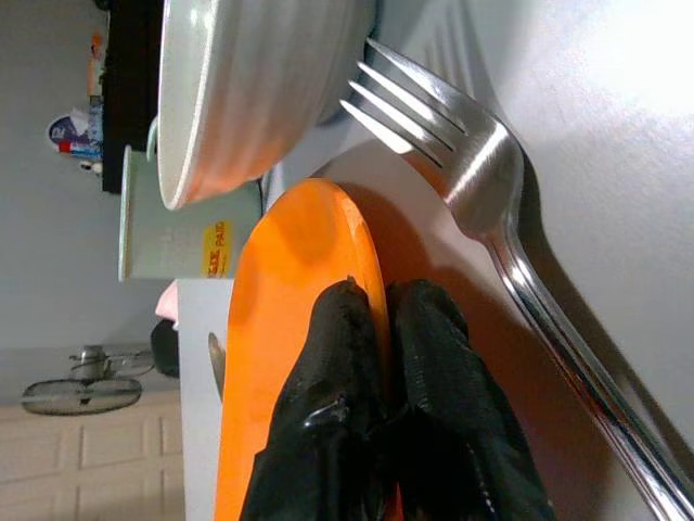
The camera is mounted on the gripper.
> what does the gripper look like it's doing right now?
It seems to be gripping a flat orange object on the table.
> Distance from camera to the spot at pixel (381, 97) minus distance to the spot at pixel (659, 183): what is it?
Estimated 6.9cm.
> Between the spot at pixel (257, 465) and the spot at pixel (235, 404), how much farther out is the latter?
About 19.0cm further away.
> Find the depth of the spot at pixel (609, 327).
Depth: 7.9cm.
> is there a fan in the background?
yes, there is
> The fork seen at (488, 207) or the spot at pixel (249, 295): which one is nearer the camera?
The fork seen at (488, 207) is nearer the lens.
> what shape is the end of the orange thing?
rounded
